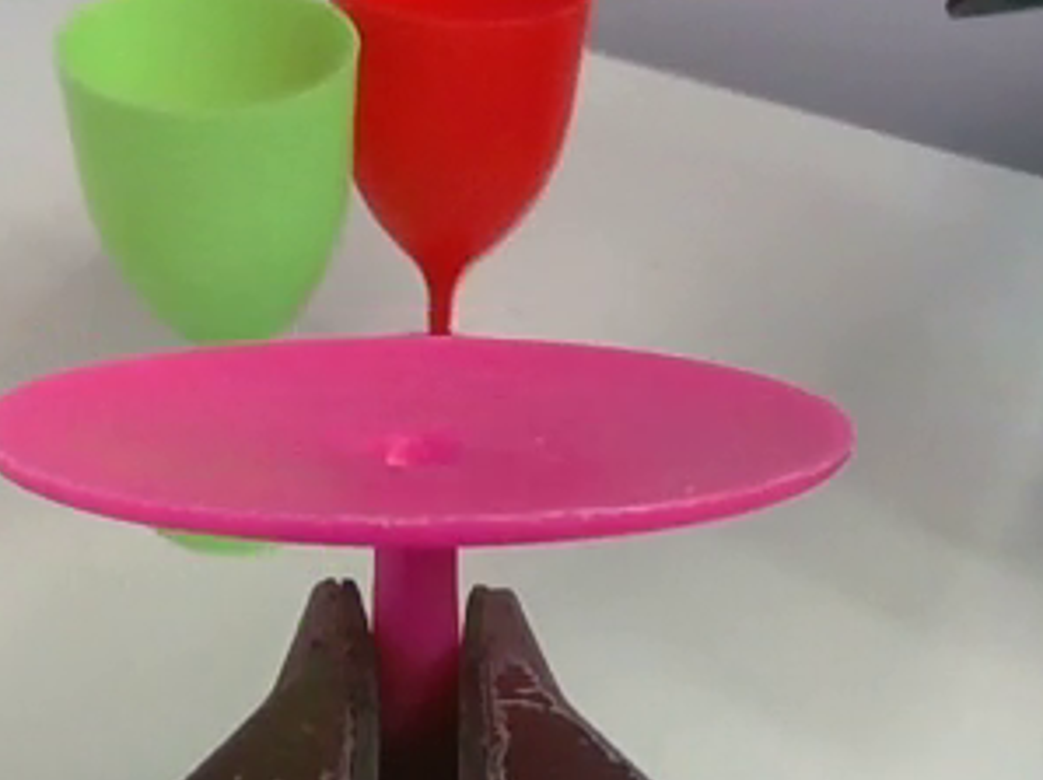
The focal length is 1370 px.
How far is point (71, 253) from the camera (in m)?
0.592
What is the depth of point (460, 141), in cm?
41.5
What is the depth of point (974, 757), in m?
0.406
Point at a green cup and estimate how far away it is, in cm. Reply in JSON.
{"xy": [176, 145], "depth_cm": 35.2}
